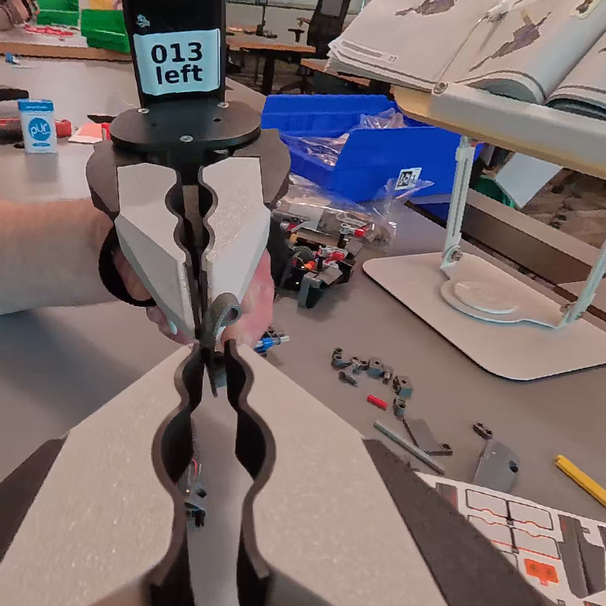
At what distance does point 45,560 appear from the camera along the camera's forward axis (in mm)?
59

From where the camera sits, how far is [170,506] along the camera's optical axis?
72 mm

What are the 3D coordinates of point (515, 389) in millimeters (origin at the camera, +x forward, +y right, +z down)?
(425, 168, 76)

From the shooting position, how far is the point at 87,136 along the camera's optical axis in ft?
2.90

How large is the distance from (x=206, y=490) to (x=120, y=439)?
203 millimetres

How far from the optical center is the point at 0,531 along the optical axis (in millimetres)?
62

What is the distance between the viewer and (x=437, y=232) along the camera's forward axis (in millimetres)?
726

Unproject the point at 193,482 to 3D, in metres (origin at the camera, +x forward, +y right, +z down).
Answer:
(0.265, -0.065, 0.106)

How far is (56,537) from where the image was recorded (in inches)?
2.46

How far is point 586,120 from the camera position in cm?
40.9

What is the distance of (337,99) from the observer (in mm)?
916

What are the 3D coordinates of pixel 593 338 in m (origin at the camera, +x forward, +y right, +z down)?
(0.519, 0.267, 0.043)

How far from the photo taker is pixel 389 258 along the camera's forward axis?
61.1cm
